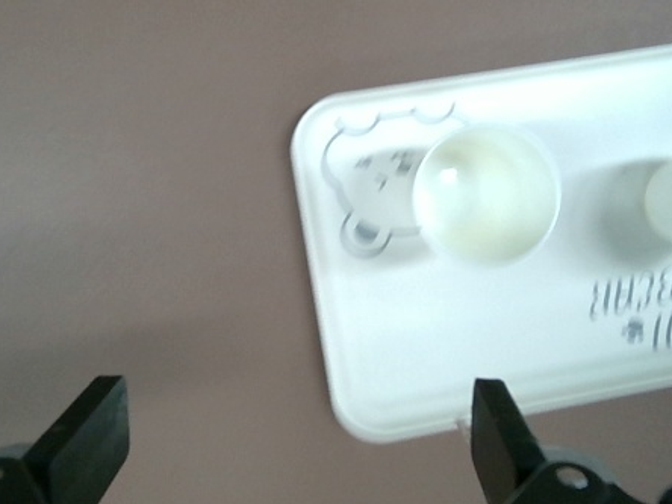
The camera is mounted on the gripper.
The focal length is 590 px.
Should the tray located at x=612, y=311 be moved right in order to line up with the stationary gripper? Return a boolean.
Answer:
false
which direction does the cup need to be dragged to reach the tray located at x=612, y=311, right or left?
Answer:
right
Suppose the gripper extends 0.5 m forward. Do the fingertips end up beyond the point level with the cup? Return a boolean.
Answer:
true
